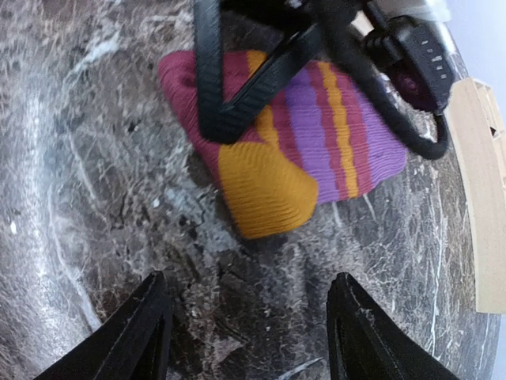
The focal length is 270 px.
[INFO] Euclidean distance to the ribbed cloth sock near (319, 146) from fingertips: 9.0 centimetres
